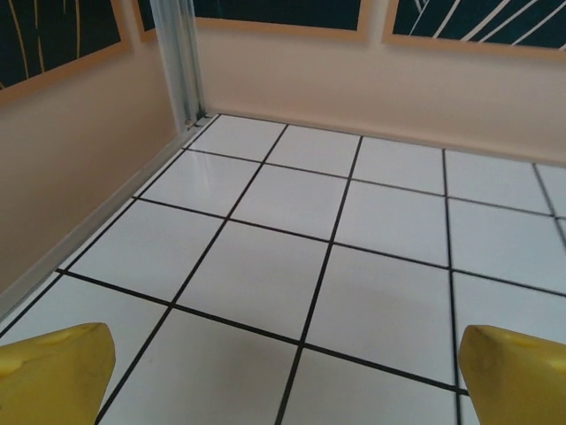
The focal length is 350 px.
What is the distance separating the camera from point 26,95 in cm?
30.4

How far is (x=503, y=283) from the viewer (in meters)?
0.274

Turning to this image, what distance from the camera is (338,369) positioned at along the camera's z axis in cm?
22.3

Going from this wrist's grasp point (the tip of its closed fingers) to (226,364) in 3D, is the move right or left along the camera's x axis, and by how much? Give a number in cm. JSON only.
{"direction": "left", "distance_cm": 3.7}

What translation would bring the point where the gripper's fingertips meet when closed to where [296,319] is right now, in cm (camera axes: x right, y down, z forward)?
(1.0, 4.1, 15.7)

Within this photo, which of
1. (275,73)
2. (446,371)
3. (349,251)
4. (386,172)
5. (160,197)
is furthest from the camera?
(275,73)

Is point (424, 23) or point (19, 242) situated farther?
point (424, 23)

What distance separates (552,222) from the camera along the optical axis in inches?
12.90

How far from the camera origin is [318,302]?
0.858 ft

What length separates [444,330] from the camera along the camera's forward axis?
24.4 cm

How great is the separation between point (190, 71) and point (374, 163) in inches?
11.70

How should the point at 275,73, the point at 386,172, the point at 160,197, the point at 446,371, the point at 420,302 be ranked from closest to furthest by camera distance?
the point at 446,371, the point at 420,302, the point at 160,197, the point at 386,172, the point at 275,73

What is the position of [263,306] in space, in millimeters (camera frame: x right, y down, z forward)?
(-13, 68, 259)

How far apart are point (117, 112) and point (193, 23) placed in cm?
16.7

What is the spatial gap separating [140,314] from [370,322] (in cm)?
16.6

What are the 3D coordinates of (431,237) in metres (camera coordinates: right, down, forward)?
(0.135, 0.021, 0.313)

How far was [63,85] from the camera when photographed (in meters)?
0.337

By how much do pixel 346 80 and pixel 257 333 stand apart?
353 millimetres

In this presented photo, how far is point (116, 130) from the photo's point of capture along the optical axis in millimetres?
412

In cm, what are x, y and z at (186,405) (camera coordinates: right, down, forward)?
(-5.7, 11.3, 20.6)

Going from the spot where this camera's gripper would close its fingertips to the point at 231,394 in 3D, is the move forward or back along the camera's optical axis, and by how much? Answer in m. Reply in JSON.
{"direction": "forward", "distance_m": 0.117}

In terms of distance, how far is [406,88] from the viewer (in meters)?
0.443

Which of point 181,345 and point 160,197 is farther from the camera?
point 160,197

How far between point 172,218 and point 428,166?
0.941ft

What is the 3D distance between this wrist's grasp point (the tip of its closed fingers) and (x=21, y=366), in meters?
0.059

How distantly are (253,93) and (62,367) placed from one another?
1.593 feet

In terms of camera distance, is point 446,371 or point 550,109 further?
point 550,109
